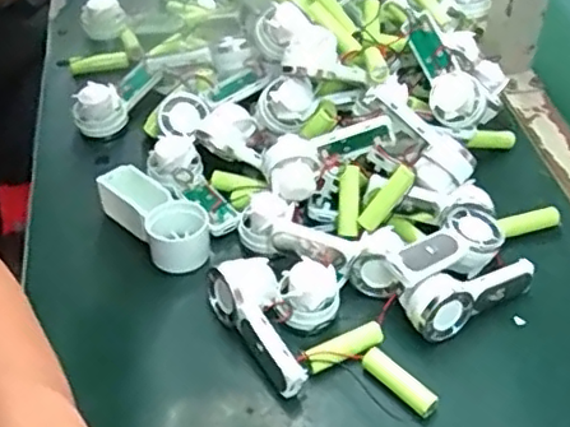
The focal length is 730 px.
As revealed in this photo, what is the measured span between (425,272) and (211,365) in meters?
0.14

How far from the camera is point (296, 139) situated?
0.51m

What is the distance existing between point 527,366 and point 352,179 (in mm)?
173

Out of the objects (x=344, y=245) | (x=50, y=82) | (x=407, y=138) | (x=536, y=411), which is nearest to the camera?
(x=536, y=411)

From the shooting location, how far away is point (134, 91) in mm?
645

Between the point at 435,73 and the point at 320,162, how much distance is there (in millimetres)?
128

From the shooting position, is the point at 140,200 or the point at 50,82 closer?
the point at 140,200

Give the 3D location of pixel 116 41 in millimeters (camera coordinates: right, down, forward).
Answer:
(-165, -171, 733)

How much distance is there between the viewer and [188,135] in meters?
0.57

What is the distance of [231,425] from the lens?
42.1 cm

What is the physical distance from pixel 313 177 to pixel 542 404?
0.692 ft

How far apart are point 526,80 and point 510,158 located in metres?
0.12

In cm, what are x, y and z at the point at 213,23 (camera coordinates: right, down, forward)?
(-6.8, -18.3, 70.5)

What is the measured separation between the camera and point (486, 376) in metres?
0.45

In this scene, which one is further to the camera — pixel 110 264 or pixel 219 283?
pixel 110 264

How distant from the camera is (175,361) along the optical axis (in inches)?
17.88

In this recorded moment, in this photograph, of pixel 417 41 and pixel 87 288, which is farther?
pixel 417 41

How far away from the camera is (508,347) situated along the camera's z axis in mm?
463

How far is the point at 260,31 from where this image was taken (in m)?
0.57

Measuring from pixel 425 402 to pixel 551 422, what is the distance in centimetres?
7.8

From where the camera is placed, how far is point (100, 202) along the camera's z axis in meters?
0.55

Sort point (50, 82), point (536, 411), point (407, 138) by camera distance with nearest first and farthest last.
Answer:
point (536, 411) < point (407, 138) < point (50, 82)

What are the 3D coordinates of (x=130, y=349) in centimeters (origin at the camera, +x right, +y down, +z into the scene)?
(-9.5, 8.5, 46.4)
